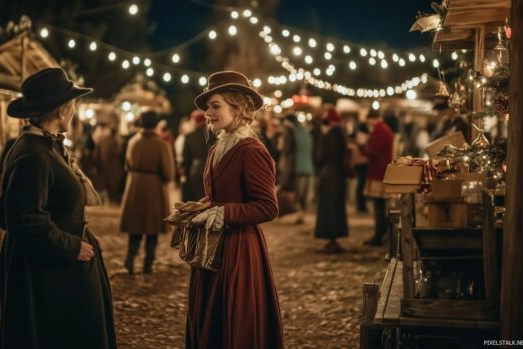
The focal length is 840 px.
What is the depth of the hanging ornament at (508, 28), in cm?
652.0
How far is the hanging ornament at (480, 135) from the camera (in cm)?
671.1
